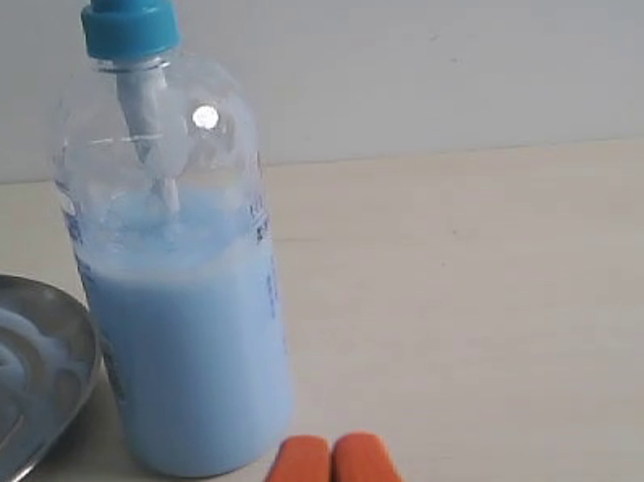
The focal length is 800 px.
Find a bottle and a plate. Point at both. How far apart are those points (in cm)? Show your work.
Bottle: at (196, 355), depth ≈ 34.0 cm
Plate: at (49, 340), depth ≈ 48.6 cm
Gap in the image plane ≈ 11.2 cm
Depth gap = 48.6 - 34.0 = 14.6 cm
Total distance = √(gap in the image plane² + depth gap²) = √(11.2² + 14.6²) = 18.4 cm
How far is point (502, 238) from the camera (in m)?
0.545
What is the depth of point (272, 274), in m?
0.360
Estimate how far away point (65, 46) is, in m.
0.636
